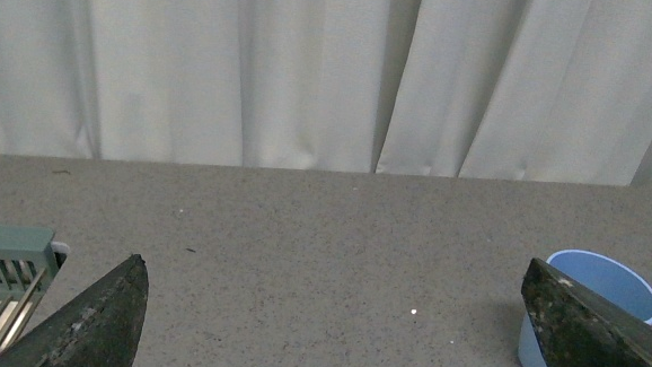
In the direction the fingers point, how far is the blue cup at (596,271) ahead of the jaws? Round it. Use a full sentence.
In the pointing direction, the distance still to close between the jaws and the blue cup at (596,271) is 21 cm.
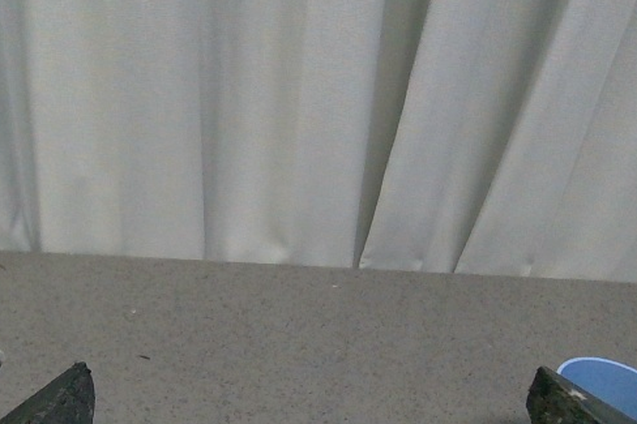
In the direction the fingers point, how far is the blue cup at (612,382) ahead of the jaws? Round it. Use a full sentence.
In the pointing direction, the distance still to close between the jaws and the blue cup at (612,382) is 21 cm.
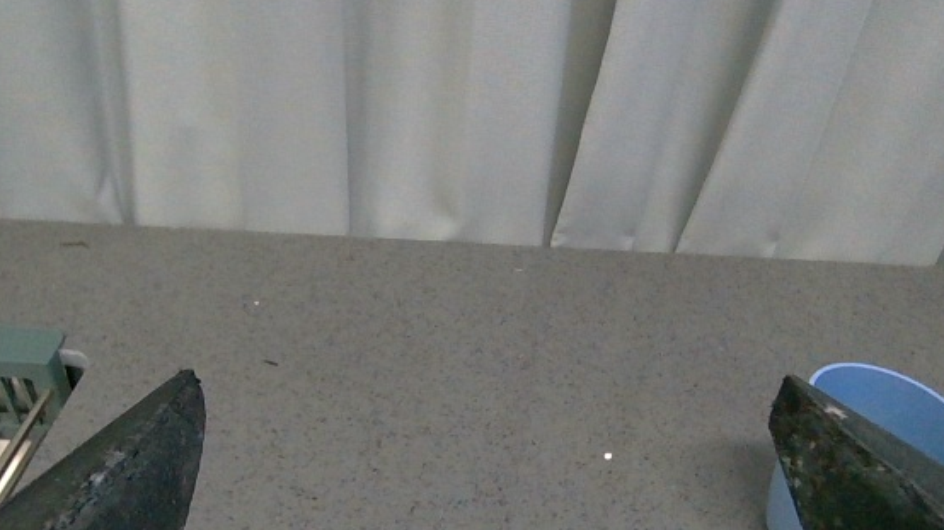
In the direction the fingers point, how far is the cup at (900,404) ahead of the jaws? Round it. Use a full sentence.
In the pointing direction, the distance still to close between the jaws and the cup at (900,404) is 21 cm.
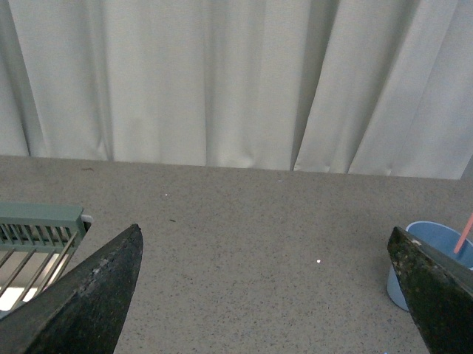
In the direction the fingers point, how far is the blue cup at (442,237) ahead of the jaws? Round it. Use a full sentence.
In the pointing direction, the distance still to close between the jaws and the blue cup at (442,237) is 21 cm.
